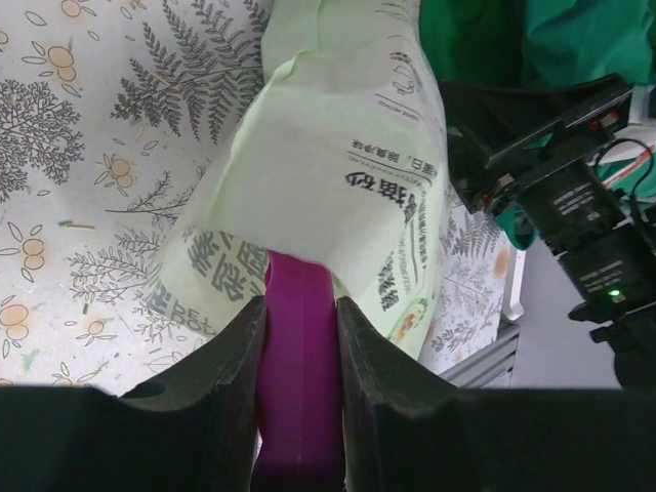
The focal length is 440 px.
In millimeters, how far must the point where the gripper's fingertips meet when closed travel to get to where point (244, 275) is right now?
28

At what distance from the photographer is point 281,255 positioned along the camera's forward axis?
0.511ft

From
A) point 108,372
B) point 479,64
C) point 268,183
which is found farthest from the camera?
point 479,64

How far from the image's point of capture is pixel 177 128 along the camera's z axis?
258mm

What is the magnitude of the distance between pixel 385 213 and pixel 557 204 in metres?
0.197

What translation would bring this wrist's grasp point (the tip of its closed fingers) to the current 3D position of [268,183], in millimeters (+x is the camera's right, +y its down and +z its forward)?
(-14, -44, 16)

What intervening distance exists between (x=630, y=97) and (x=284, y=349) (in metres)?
0.348

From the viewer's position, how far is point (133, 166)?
24.5 cm

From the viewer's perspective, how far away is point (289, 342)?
0.118 metres

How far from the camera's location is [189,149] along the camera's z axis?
0.266 metres

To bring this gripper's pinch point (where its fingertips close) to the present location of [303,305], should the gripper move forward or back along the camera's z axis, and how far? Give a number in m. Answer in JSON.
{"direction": "back", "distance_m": 0.019}

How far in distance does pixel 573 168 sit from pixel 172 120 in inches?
10.35

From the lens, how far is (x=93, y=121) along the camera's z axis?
226mm

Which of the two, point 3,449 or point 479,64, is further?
point 479,64

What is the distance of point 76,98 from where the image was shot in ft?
0.715

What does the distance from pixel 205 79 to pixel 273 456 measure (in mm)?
233

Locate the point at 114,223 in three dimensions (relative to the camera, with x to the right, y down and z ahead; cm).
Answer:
(-12.1, -1.2, 24.4)

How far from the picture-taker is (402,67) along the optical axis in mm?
203

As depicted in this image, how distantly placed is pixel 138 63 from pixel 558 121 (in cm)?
26.0

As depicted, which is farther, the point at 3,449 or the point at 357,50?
the point at 357,50

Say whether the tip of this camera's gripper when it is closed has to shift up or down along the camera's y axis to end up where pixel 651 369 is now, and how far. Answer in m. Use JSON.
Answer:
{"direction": "down", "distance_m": 0.059}

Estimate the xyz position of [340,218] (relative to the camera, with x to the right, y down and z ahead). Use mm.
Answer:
(5, -10, 164)

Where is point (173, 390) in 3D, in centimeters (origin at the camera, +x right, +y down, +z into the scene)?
(-2.6, 2.4, 7.2)

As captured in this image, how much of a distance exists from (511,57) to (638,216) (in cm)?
22.6

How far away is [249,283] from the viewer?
16.3 centimetres

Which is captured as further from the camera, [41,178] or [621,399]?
[41,178]

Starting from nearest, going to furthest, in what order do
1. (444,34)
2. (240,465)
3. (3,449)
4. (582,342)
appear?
(3,449)
(240,465)
(444,34)
(582,342)
